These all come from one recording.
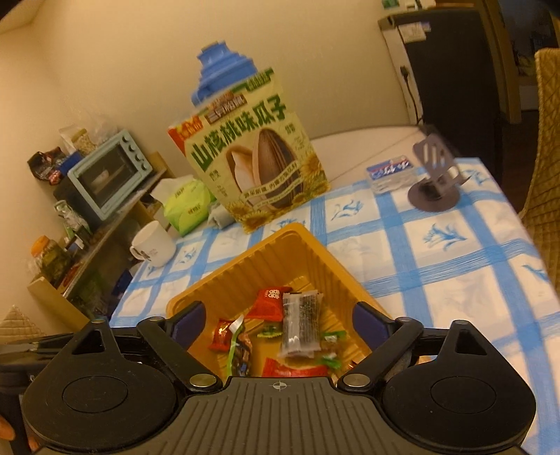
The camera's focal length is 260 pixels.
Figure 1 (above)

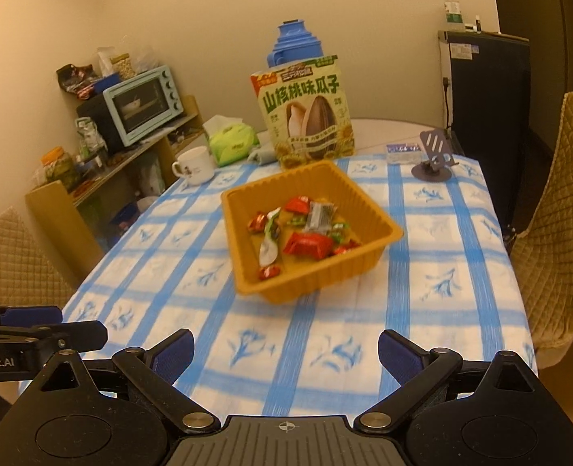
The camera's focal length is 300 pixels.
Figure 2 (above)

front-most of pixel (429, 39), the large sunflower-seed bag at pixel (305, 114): the large sunflower-seed bag at pixel (305, 114)
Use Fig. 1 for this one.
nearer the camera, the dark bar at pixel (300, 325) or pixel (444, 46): the dark bar at pixel (300, 325)
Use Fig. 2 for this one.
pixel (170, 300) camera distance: 45.0 cm
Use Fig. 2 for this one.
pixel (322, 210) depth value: 51.2 cm
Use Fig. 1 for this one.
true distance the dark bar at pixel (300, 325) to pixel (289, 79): 99.2 cm
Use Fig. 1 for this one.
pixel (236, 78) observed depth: 42.9 cm
